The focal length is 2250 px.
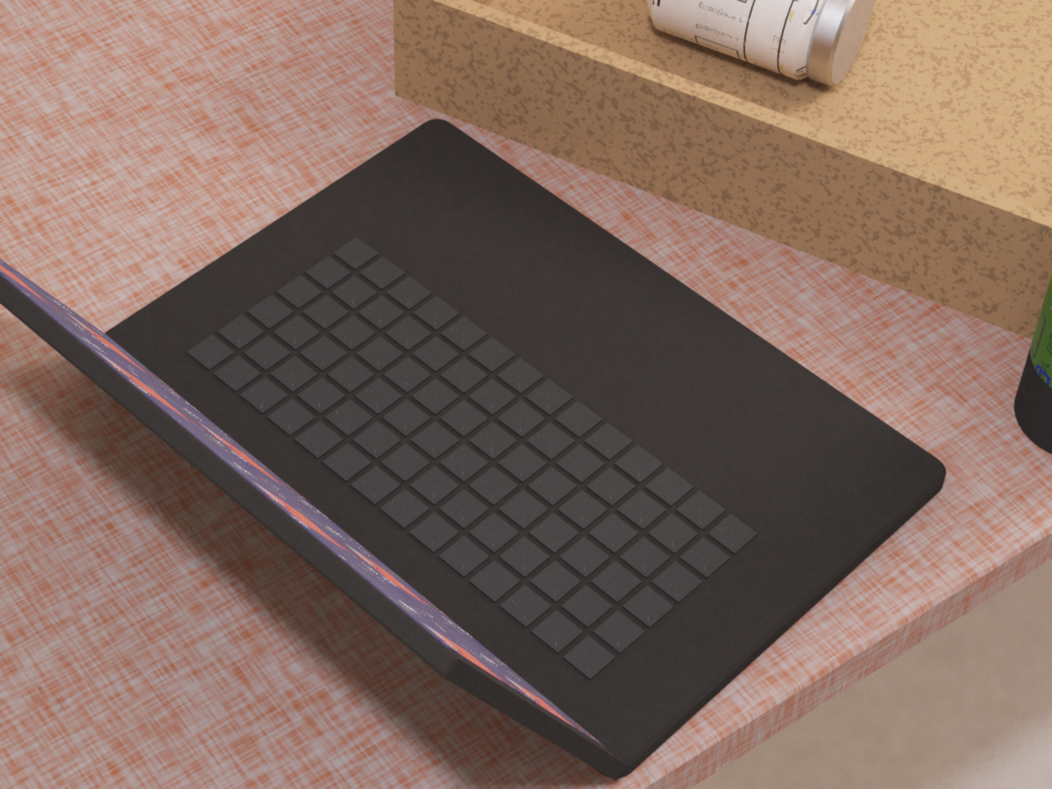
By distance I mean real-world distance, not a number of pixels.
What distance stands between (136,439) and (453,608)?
0.599 feet

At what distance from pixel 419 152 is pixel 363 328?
12.9 centimetres

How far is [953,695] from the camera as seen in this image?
1739 mm

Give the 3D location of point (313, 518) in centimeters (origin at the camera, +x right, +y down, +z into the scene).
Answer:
(-8.4, 4.9, 89.3)

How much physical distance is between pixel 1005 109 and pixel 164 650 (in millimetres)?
553

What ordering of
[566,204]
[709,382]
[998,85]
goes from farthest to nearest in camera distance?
[998,85] → [566,204] → [709,382]

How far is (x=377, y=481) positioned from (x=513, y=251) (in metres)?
0.16

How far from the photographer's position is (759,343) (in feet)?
3.58

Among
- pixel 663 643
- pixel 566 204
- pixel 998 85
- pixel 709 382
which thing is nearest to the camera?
pixel 663 643

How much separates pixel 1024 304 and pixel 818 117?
0.18m

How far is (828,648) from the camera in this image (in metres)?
0.99

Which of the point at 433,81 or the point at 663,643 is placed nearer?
the point at 663,643

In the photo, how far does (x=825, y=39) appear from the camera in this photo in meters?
1.18

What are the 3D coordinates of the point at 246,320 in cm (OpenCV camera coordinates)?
(-13.5, -3.6, 108.8)

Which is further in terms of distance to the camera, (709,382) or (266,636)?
(709,382)

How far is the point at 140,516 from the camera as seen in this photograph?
1024mm

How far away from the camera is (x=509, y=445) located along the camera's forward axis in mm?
1042

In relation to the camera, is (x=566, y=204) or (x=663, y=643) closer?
(x=663, y=643)

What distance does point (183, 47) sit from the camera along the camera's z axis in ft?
4.06

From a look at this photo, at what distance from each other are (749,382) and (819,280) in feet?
0.30

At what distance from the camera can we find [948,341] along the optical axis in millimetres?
1111

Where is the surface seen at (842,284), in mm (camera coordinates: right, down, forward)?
(160, -56, 1135)

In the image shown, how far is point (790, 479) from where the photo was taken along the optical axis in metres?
1.03
